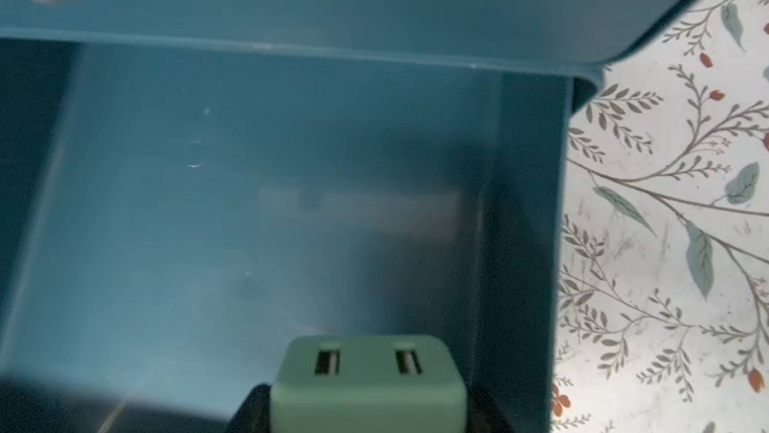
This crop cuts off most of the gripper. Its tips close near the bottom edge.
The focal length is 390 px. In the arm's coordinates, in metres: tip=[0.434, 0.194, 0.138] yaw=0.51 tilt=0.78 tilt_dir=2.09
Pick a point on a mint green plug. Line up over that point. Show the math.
Mint green plug: pixel (366, 421)
Going straight down, the gripper lands at: (377, 408)
Gap right in the picture: about -0.002 m
Gap up in the picture: about 0.002 m
Picture right, in the arm's axes = (cos(yaw), sin(yaw)) = (cos(0.51), sin(0.51)) = (0.873, 0.488)
Picture up, in the arm's axes = (-sin(yaw), cos(yaw)) = (-0.488, 0.873)
Move = gap right * picture right + gap up * picture up = -0.002 * (0.873, 0.488) + 0.002 * (-0.488, 0.873) = (-0.003, 0.001) m
Goal = tip + move = (0.434, 0.194) + (-0.003, 0.001) = (0.431, 0.195) m
Distance to move = sqrt((-0.003)^2 + 0.001^2) = 0.003 m
Lined up to begin with (within 0.02 m)? 0.003 < 0.02, so yes
